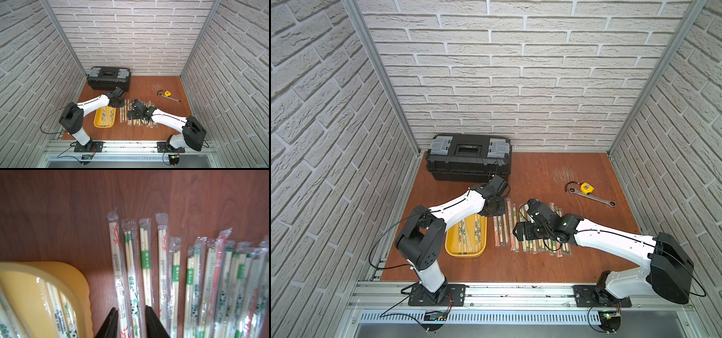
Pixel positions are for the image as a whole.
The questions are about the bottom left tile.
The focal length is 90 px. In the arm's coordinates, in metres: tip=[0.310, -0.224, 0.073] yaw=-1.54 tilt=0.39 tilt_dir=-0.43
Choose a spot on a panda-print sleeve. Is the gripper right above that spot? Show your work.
Panda-print sleeve: at (131, 280)
Spot straight below the gripper: (126, 284)
Offset right in the image ≈ 0.008 m
Offset up in the image ≈ 0.006 m
Image right, in the arm's axes = (cos(yaw), sin(yaw)) = (cos(-1.54), sin(-1.54)) = (0.031, -1.000)
Image up, in the arm's axes = (-sin(yaw), cos(yaw)) = (1.000, 0.031)
Move = offset right * image right + offset up * image up = 0.008 * (0.031, -1.000) + 0.006 * (1.000, 0.031) = (0.006, -0.008) m
New position = tip + move = (0.310, -0.224) + (0.006, -0.008) = (0.316, -0.232) m
Length of the move = sqrt(0.006^2 + (-0.008)^2) = 0.010 m
Lined up (within 0.02 m)? 0.010 < 0.02, so yes
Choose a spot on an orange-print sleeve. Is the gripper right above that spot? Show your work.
Orange-print sleeve: at (116, 263)
Spot straight below the gripper: (126, 284)
Offset right in the image ≈ -0.015 m
Offset up in the image ≈ 0.033 m
Image right, in the arm's axes = (cos(yaw), sin(yaw)) = (cos(-1.54), sin(-1.54)) = (0.031, -1.000)
Image up, in the arm's axes = (-sin(yaw), cos(yaw)) = (1.000, 0.031)
Move = offset right * image right + offset up * image up = -0.015 * (0.031, -1.000) + 0.033 * (1.000, 0.031) = (0.033, 0.016) m
New position = tip + move = (0.310, -0.224) + (0.033, 0.016) = (0.343, -0.208) m
Length of the move = sqrt(0.033^2 + 0.016^2) = 0.037 m
Lined up (within 0.02 m)? 0.037 >= 0.02, so no
